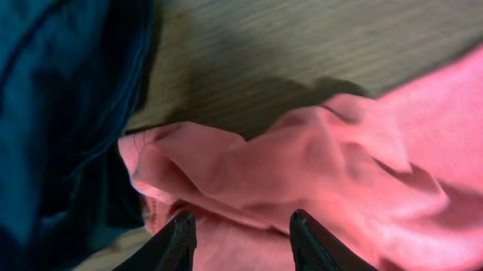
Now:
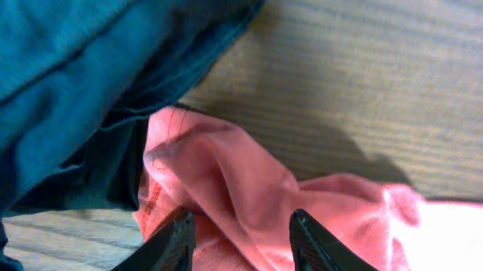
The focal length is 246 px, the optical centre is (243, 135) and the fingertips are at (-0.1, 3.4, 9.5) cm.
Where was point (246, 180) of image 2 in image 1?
[196, 160]
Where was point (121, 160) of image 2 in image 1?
[107, 192]
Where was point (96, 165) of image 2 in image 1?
[96, 204]
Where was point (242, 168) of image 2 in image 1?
[191, 153]
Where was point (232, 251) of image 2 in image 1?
[219, 220]
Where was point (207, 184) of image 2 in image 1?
[172, 179]
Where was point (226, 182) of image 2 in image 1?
[183, 170]
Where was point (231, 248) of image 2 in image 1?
[218, 218]
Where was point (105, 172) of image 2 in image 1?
[100, 207]
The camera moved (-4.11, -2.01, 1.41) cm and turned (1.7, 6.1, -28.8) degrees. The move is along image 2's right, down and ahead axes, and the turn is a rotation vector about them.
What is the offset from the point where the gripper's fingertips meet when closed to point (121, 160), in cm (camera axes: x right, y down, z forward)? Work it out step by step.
Same point in image 1: (107, 192)
Lens distortion: small
Corrected for the turn = (107, 192) rotated by (-1.7, -6.1, 28.8) degrees = (57, 119)
Disparity in x = 57 − 121 = -64 px
Pixels from centre = 57 − 243 = -186 px
Depth = (focal length × move right − pixels from centre × move ahead) ÷ disparity = (246 × (-4.11) − (-186) × 1.41) ÷ (-64) = (-1011.06 − (-262.26)) ÷ (-64) = -748.8 ÷ (-64) = 11.7 cm
Right of the camera = (x − centre x) × depth ÷ focal length = (121 − 243) × 11.7 ÷ 246 = -5.8 cm
Down from the camera = (y − centre y) × depth ÷ focal length = (160 − 135) × 11.7 ÷ 246 = 1.2 cm
From the fingertips = (right, down, depth) − fingertips = (-5.8, 1.2, 11.7) − (-0.1, 3.4, 9.5) = (-5.7, -2.2, 2.2) cm
Between the fingers? no
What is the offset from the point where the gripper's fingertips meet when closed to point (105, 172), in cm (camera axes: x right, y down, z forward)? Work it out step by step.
Same point in image 1: (100, 207)
Lens distortion: small
Corrected for the turn = (100, 207) rotated by (-1.7, -6.1, 28.8) degrees = (42, 129)
Disparity in x = 42 − 105 = -63 px
Pixels from centre = 42 − 243 = -201 px
Depth = (focal length × move right − pixels from centre × move ahead) ÷ disparity = (246 × (-4.11) − (-201) × 1.41) ÷ (-63) = (-1011.06 − (-283.41)) ÷ (-63) = -727.65 ÷ (-63) = 11.5 cm
Right of the camera = (x − centre x) × depth ÷ focal length = (105 − 243) × 11.5 ÷ 246 = -6.5 cm
Down from the camera = (y − centre y) × depth ÷ focal length = (172 − 135) × 11.5 ÷ 246 = 1.7 cm
From the fingertips = (right, down, depth) − fingertips = (-6.5, 1.7, 11.5) − (-0.1, 3.4, 9.5) = (-6.4, -1.7, 2.0) cm
Between the fingers? no
